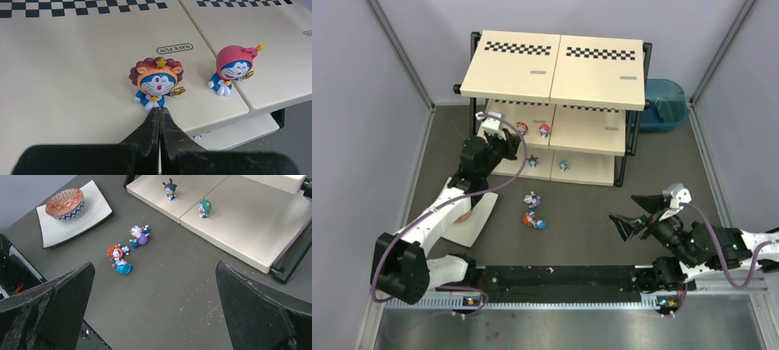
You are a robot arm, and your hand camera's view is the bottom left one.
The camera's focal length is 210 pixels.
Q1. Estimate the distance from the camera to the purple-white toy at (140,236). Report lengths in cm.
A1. 51.2 cm

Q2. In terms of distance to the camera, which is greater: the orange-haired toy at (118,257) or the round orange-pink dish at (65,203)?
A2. The round orange-pink dish

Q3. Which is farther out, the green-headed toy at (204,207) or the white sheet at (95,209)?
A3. The white sheet

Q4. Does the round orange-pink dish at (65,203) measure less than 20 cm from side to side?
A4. Yep

